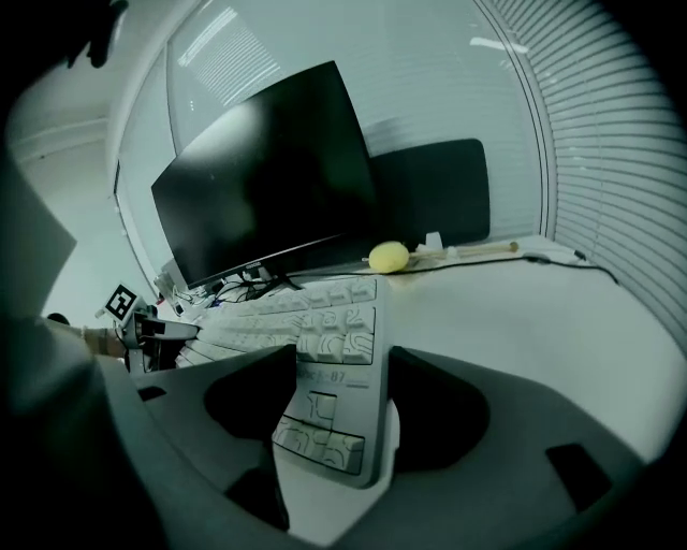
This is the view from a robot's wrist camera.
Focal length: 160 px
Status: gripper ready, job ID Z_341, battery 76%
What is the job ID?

Z_341

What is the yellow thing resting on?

The yellow thing is resting on the white desk.

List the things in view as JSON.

["monitor", "keyboard", "yellow oval object", "black cable", "window blinds", "black-and-white square marker", "white desk", "gripper fingers"]

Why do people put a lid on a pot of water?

A lid traps heat, so the water boils faster.

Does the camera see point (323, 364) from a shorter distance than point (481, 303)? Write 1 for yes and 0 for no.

1

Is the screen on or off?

The screen looks dark, so it appears to be off.

